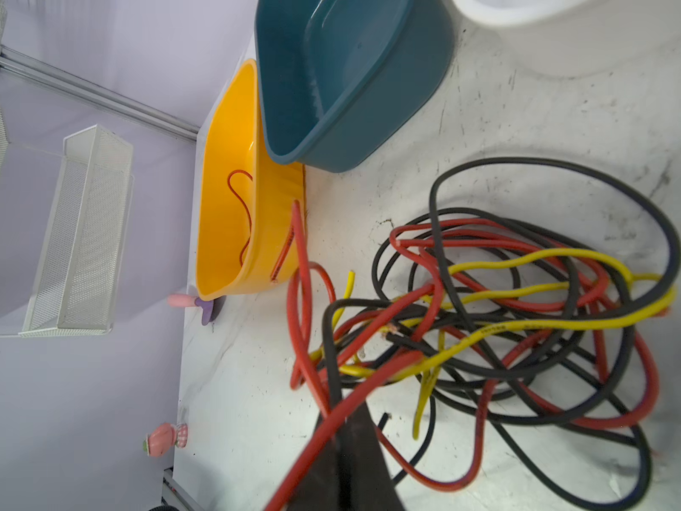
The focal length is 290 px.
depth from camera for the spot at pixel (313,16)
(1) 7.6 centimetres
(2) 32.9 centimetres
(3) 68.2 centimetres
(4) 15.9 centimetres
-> 2
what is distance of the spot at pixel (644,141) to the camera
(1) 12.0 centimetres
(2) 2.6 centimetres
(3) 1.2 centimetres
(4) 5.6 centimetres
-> 1
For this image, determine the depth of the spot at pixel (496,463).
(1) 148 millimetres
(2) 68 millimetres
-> 1
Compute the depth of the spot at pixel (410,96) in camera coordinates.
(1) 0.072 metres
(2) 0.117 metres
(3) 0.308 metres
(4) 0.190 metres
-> 4
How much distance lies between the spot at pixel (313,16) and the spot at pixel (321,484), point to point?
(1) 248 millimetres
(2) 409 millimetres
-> 2
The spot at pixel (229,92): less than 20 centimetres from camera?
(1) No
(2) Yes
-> 1
